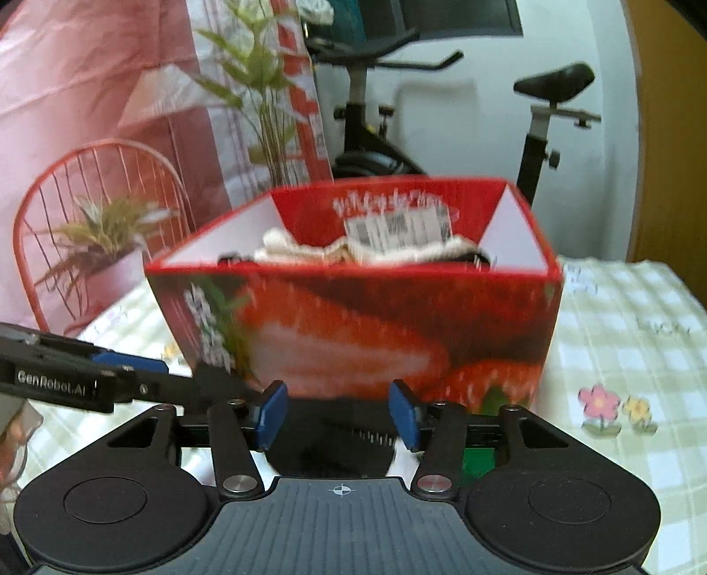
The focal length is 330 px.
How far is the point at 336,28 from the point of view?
113.2cm

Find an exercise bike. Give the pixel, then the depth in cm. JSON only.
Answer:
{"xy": [544, 115], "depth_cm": 63.0}

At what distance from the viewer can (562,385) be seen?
0.226m

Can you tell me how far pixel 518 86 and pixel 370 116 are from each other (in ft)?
1.679

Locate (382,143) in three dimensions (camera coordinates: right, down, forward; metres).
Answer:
(0.143, -0.537, 0.972)

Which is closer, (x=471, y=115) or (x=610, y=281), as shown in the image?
(x=610, y=281)

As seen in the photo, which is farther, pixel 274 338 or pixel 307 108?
pixel 307 108

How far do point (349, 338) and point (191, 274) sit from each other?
0.411ft

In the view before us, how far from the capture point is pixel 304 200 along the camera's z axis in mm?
407

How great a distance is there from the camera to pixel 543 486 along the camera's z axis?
47 mm

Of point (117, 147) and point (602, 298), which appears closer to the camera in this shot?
point (602, 298)

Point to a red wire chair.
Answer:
[89,186]

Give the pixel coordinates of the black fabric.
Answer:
(332,447)

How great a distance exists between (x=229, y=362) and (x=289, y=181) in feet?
2.467

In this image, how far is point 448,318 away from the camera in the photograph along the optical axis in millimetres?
171

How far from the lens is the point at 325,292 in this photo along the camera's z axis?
0.190 m

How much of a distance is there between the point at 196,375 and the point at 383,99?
129.4 centimetres

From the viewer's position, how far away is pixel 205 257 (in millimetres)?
311

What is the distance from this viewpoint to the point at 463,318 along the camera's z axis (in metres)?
0.167

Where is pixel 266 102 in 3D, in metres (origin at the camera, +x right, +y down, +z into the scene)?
(-0.194, -0.558, 0.752)
